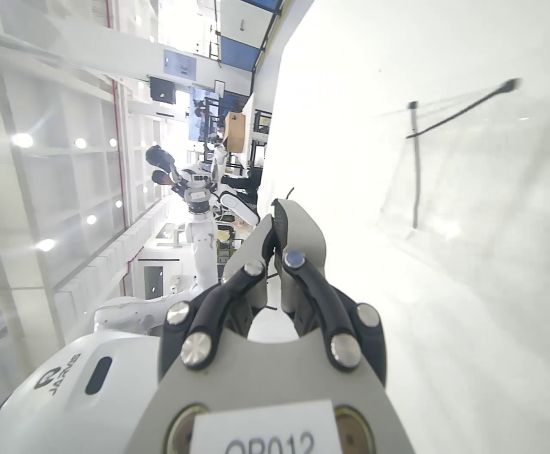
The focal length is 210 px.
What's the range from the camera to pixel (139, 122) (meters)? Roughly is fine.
4.71 meters
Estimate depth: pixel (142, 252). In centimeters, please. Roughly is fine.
473 centimeters
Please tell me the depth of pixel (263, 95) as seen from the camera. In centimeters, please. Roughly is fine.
345 centimeters
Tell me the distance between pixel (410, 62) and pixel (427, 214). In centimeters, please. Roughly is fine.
15 centimeters
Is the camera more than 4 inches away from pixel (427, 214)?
Yes
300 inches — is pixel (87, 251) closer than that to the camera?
Yes
